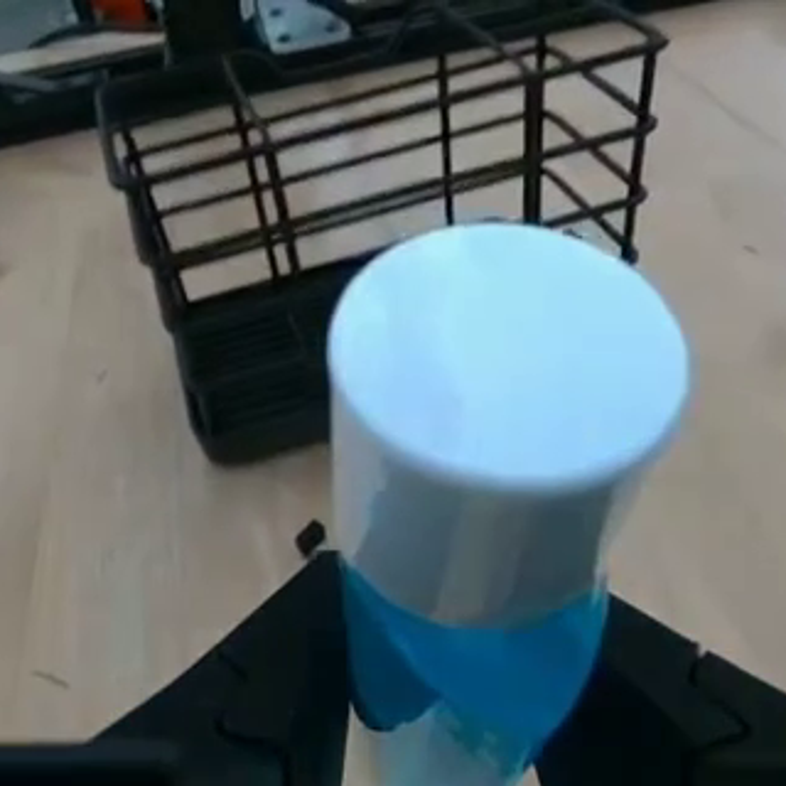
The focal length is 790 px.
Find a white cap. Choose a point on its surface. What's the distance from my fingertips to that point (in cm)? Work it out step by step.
Where the fingertips would meet: pixel (426, 578), depth ≈ 10.9 cm
White cap: pixel (507, 342), depth ≈ 5.3 cm
Ahead = object depth - fingertip depth = 5.3 - 10.9 = -5.6 cm
Right of the fingertips ≈ 0.0 cm
Down from the fingertips ≈ -2.5 cm
Straight-line distance = √(ahead² + right² + down²) = √((-5.6)² + 0.0² + (-2.5)²) = 6.1 cm
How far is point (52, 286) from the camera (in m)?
0.361
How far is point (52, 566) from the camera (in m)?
0.244
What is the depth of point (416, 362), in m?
0.053
